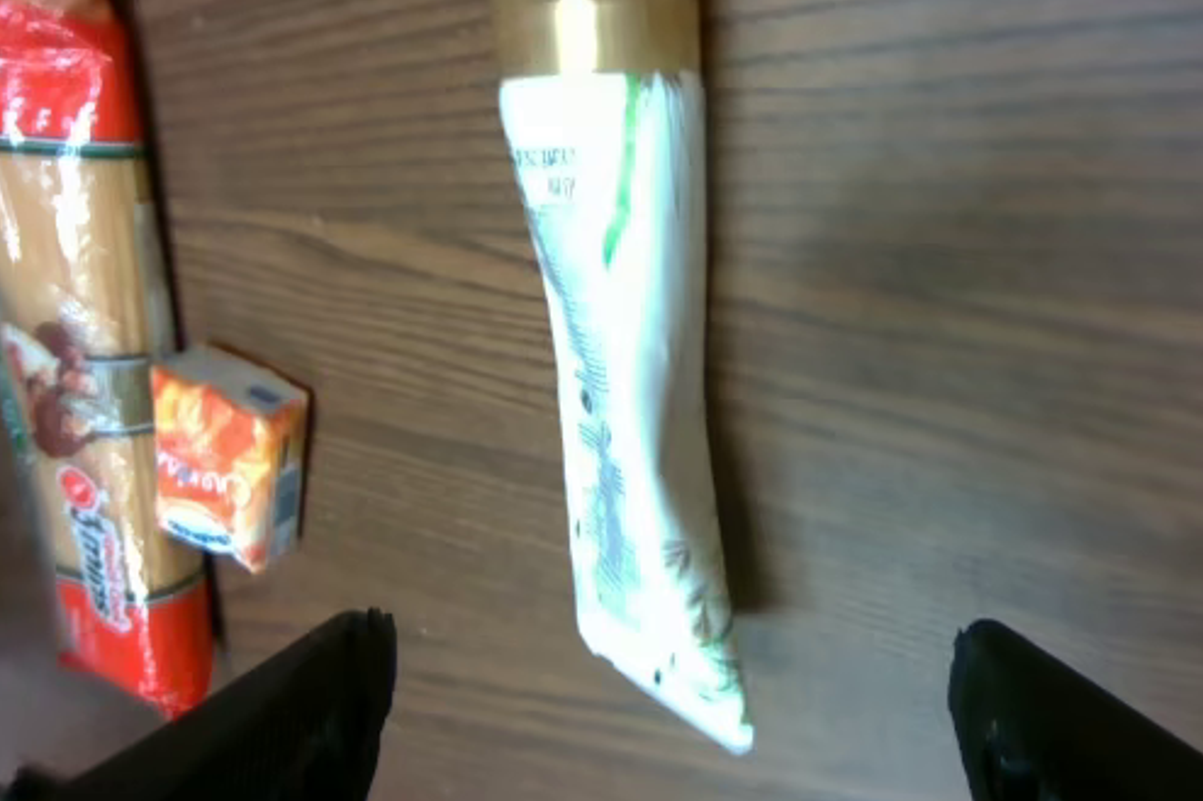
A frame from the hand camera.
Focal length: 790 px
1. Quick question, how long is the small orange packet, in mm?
74 millimetres
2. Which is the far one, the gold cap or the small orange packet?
the small orange packet
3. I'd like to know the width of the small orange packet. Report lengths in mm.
49 millimetres
